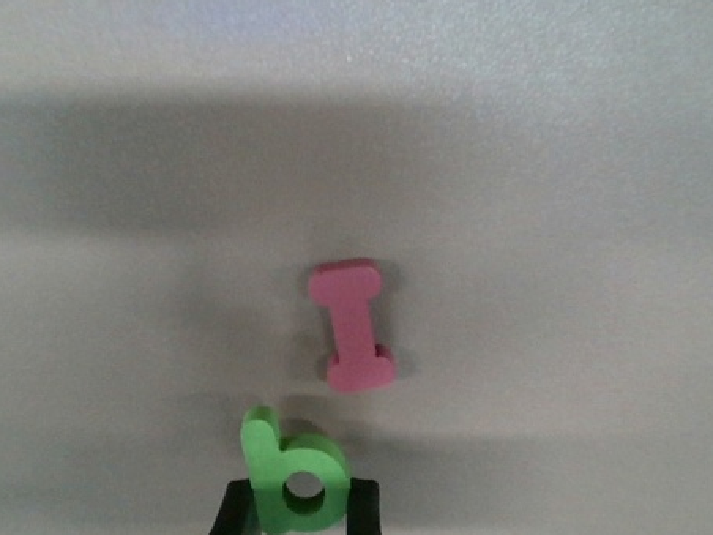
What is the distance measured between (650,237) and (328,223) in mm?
77

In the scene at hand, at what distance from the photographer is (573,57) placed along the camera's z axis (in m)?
0.136

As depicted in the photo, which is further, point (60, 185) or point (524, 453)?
point (524, 453)

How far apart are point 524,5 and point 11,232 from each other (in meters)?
0.128

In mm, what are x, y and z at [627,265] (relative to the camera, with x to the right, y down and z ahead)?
(66, 0, 150)

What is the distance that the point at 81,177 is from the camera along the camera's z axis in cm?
14.0

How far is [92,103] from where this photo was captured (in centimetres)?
13.6

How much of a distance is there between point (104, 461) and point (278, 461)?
0.053m

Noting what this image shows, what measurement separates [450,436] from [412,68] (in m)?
0.093

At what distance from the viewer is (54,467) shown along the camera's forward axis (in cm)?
16.1

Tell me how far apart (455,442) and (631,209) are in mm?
74

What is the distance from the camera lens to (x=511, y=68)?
137 mm

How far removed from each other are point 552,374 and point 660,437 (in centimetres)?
3.6

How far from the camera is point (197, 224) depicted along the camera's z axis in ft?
0.473

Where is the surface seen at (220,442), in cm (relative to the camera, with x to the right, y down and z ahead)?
(-3.6, 4.7, 16.0)

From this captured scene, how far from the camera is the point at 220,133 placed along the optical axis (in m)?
0.139

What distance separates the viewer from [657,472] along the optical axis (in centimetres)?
16.6

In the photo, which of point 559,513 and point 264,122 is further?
point 559,513

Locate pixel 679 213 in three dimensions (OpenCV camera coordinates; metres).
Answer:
(0.077, -0.013, 0.146)

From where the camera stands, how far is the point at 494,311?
152mm

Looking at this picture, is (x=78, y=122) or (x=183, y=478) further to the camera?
(x=183, y=478)
